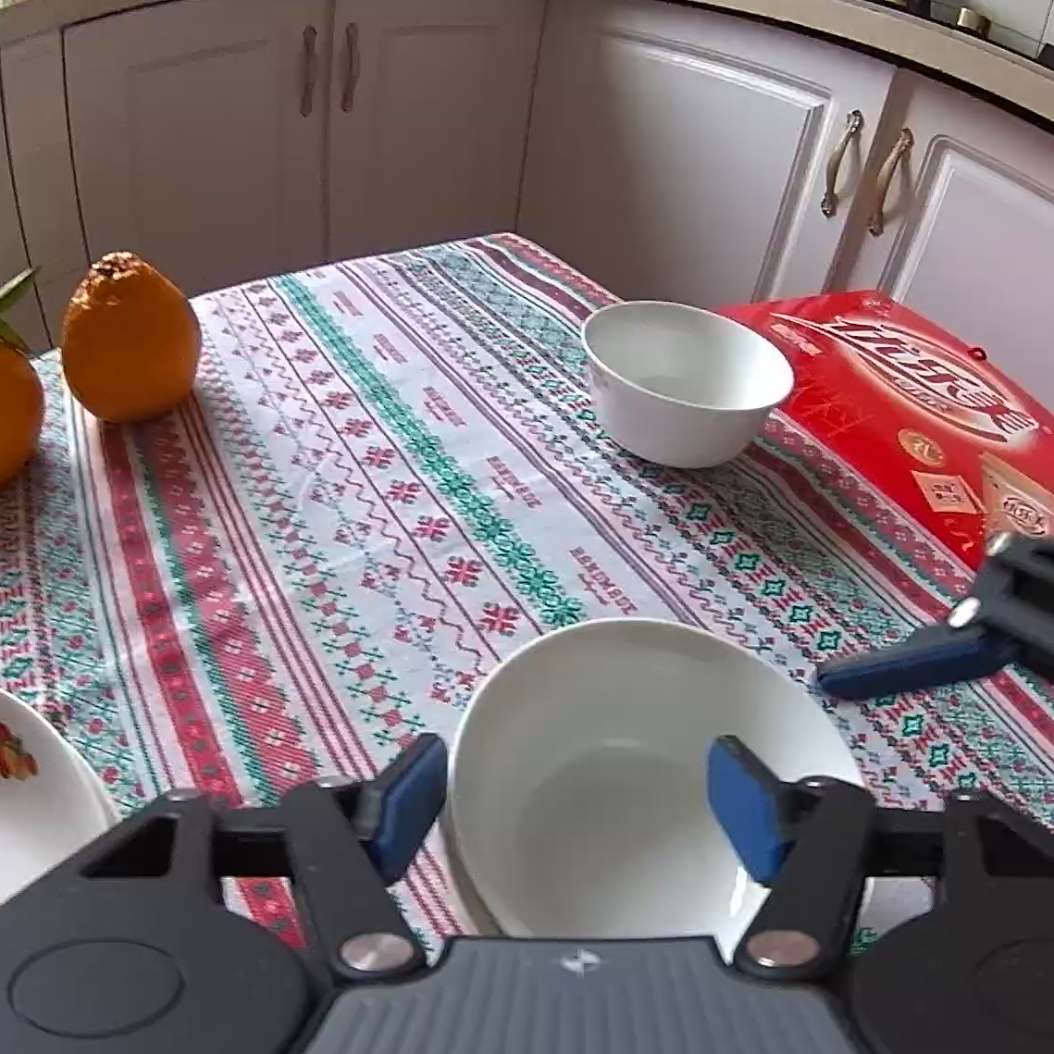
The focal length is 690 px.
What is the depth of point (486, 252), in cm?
50.5
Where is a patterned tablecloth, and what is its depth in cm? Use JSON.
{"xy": [366, 520], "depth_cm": 29.8}
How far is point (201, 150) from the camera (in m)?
0.704
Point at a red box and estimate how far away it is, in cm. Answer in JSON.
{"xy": [940, 409], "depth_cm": 48.4}
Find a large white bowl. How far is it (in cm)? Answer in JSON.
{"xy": [635, 761], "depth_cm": 18.4}
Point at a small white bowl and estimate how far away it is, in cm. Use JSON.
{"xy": [686, 381], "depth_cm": 38.2}
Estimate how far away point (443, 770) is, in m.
0.136
